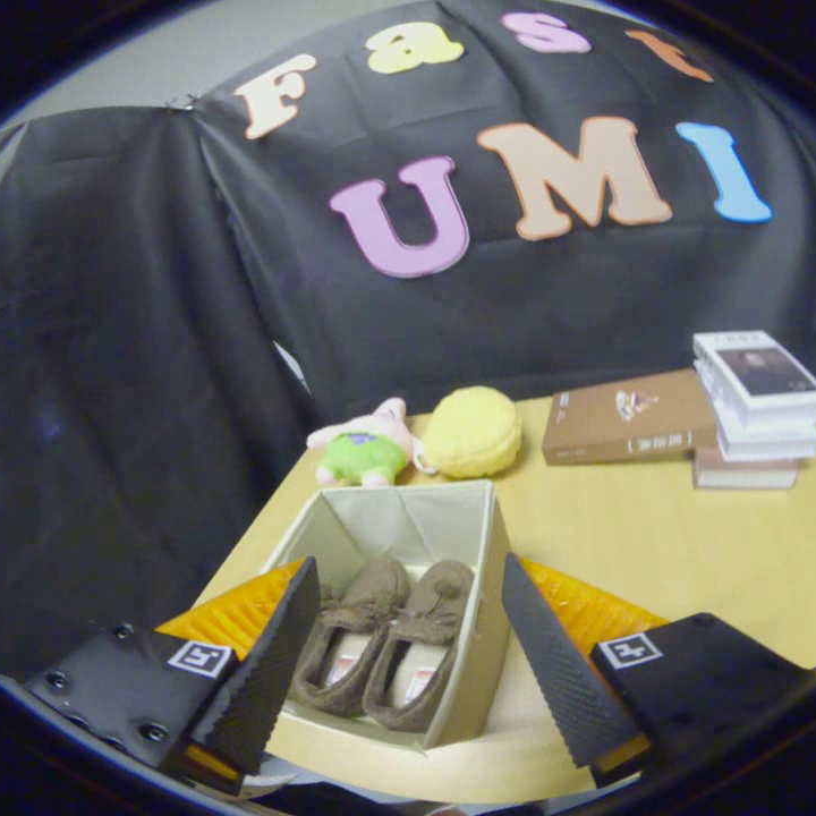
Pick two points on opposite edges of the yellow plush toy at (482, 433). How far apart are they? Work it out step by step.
Actual size ≈ 14.7 cm
Edges: (428, 426), (520, 439)
Apparent size = √((520 − 428)² + (439 − 426)²) = 93 px
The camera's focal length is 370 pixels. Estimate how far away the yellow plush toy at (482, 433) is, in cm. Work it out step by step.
Distance = focal length × actual size ÷ apparent size = 370 × 14.7 ÷ 93 = 58.5 cm
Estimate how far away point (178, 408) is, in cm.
67.8
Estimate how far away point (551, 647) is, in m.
0.084
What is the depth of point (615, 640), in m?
0.069
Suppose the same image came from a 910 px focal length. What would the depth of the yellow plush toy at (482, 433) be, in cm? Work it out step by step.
Distance = focal length × actual size ÷ apparent size = 910 × 14.7 ÷ 93 = 143.8 cm
